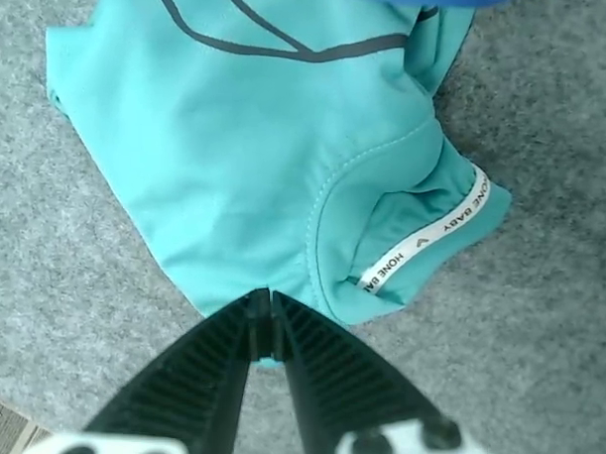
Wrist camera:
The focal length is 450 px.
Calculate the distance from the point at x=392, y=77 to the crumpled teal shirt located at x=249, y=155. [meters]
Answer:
About 0.056 m.
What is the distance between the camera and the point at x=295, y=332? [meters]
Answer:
About 0.111 m.
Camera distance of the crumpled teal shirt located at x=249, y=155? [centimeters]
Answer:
About 16.1 cm.
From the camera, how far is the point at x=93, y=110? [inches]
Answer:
About 6.3 in.
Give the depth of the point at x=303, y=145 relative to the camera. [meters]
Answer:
About 0.166 m.
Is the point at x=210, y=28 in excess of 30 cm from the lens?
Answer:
No.
